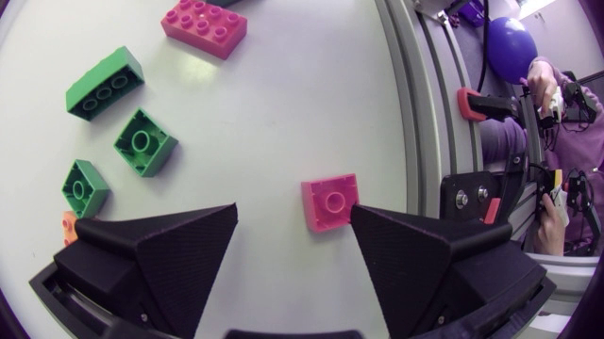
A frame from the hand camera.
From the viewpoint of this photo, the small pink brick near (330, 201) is 0.13 m away.
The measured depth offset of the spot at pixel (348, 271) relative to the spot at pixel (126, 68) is 0.03 m.
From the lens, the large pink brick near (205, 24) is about 0.12 m away.
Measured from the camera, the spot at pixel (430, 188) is 0.13 m away.
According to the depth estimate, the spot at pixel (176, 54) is 0.14 m from the camera.
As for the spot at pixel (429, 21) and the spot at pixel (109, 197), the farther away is the spot at pixel (429, 21).
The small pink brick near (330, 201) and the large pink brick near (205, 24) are 0.15 m apart.
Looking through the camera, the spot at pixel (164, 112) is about 0.13 m away.
